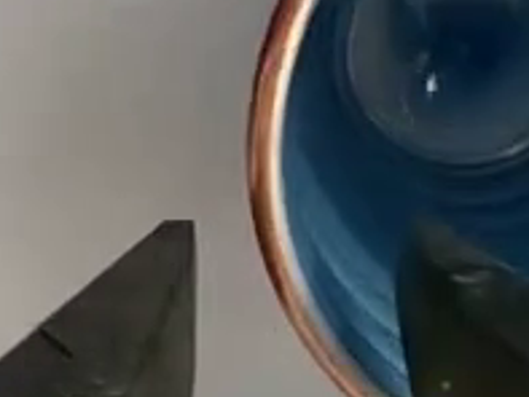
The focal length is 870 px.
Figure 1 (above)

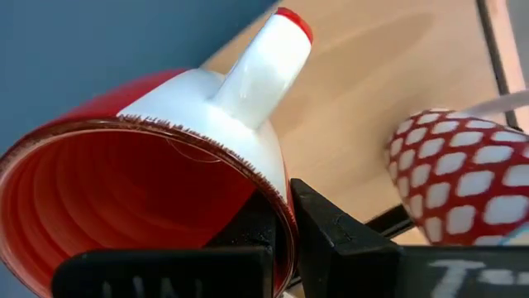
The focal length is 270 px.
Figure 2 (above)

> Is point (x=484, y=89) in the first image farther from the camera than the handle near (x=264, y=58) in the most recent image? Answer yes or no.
yes
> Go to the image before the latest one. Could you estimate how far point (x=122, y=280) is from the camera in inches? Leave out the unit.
3.5
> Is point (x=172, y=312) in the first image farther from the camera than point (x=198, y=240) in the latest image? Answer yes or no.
no
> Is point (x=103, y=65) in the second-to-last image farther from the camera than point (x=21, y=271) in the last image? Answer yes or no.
yes
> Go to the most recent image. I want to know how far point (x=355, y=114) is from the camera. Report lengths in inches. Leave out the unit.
7.8
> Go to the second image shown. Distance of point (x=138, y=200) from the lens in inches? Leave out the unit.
5.2
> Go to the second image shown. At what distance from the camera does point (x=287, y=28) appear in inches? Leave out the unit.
3.4
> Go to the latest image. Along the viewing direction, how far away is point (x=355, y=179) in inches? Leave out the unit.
9.0
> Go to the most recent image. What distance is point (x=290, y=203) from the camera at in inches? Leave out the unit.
3.3
